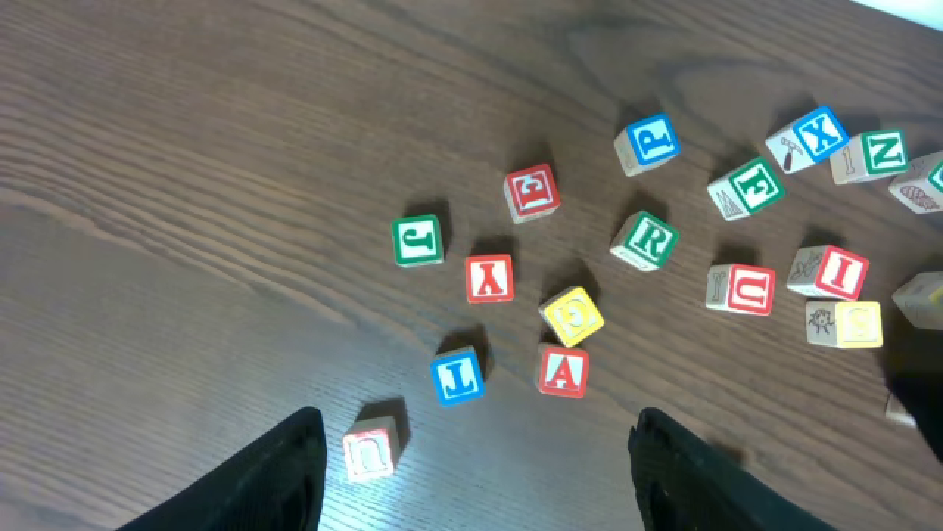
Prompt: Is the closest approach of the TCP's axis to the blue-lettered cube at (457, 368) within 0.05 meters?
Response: No

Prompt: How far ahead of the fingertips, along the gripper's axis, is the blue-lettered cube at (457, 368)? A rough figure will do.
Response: 0.18 meters

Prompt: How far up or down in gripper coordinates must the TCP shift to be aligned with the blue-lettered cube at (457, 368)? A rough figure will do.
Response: Down: 0.12 meters

